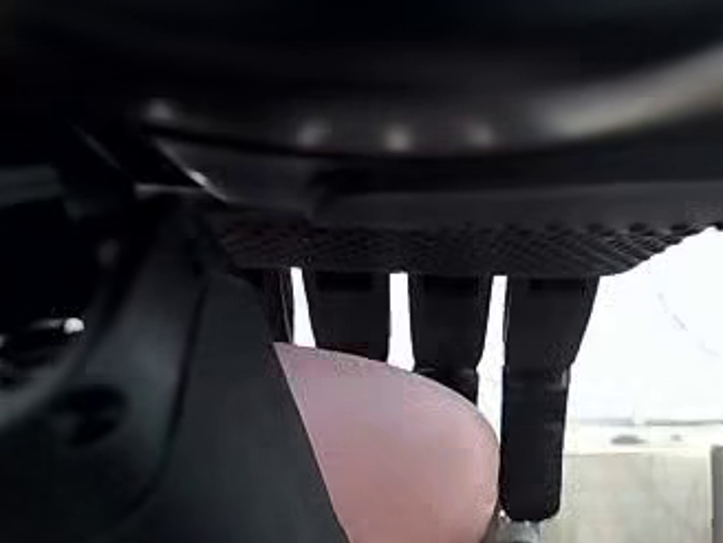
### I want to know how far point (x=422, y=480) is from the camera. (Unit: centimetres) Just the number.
9.9

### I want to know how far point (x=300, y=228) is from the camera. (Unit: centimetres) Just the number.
7.9

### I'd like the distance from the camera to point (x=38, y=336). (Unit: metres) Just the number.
0.053

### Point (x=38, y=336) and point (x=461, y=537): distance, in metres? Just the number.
0.073

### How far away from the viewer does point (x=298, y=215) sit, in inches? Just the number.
2.7

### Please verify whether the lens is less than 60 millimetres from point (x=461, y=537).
Nope.

